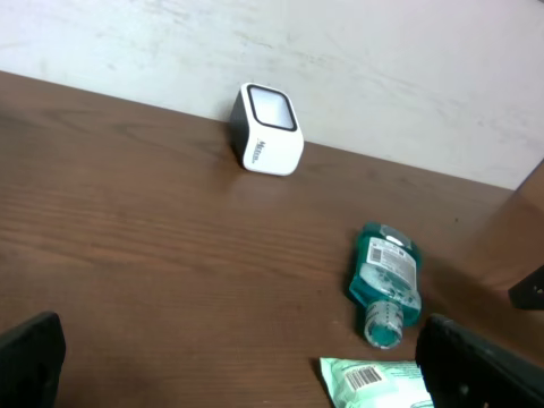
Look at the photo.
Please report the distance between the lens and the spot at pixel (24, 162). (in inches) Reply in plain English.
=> Relative to the camera, the spot at pixel (24, 162) sits at a depth of 13.4 inches.
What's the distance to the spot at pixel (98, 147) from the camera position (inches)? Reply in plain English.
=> The spot at pixel (98, 147) appears at a camera distance of 16.1 inches.
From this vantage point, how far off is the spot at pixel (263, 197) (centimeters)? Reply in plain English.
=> The camera sees the spot at pixel (263, 197) at a depth of 47.4 centimeters.
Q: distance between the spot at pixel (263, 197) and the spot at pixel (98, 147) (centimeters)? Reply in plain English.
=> Measured in 3D, the distance from the spot at pixel (263, 197) to the spot at pixel (98, 147) is 20.9 centimeters.
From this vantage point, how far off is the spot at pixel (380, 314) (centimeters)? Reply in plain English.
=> The distance from the camera to the spot at pixel (380, 314) is 33.9 centimeters.
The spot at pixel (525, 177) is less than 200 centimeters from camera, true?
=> Yes.
